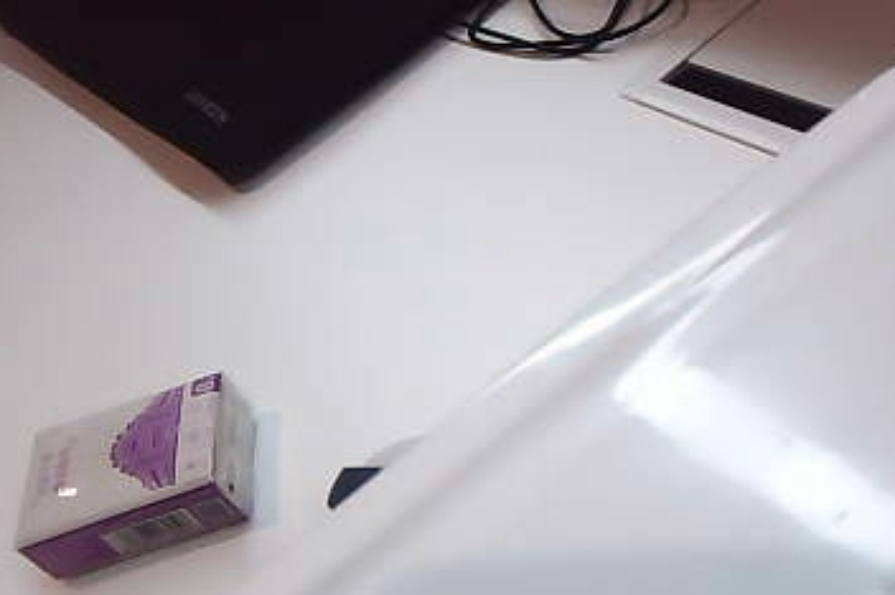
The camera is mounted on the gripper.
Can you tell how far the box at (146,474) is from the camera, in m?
0.386 m
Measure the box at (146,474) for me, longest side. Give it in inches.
3.1 in
